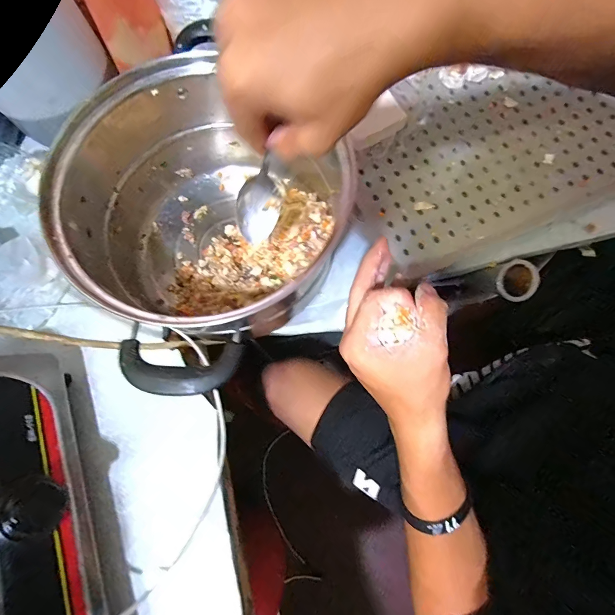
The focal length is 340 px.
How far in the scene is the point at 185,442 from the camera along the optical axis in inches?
16.12

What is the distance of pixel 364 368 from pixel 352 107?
16.7cm

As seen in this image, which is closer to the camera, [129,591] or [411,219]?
[129,591]

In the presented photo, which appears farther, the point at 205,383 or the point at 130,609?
the point at 130,609

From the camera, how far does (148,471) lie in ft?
1.244

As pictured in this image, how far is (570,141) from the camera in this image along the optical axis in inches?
17.10

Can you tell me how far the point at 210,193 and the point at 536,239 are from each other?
41.2 centimetres

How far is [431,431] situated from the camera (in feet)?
0.818

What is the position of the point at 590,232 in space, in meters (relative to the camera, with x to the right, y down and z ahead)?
(0.346, -0.091, 0.415)

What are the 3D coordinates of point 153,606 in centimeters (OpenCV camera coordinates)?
(-14.9, 28.9, 32.8)

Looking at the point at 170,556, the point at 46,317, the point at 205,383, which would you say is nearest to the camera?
the point at 205,383

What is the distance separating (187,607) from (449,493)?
288 millimetres

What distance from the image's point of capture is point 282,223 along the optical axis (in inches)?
15.98

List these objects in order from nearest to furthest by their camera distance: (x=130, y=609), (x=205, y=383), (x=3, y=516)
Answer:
(x=205, y=383) → (x=3, y=516) → (x=130, y=609)

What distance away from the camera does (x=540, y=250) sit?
0.413 metres

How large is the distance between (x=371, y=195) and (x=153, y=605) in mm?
499

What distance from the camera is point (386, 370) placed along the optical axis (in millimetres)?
246

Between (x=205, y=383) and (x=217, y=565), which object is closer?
(x=205, y=383)

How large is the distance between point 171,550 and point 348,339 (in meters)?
0.310

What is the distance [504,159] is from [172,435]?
538 mm

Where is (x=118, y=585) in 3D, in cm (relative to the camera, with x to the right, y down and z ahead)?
(-17.7, 26.0, 31.8)

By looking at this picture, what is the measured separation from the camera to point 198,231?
425 mm

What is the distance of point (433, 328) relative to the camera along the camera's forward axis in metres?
0.240
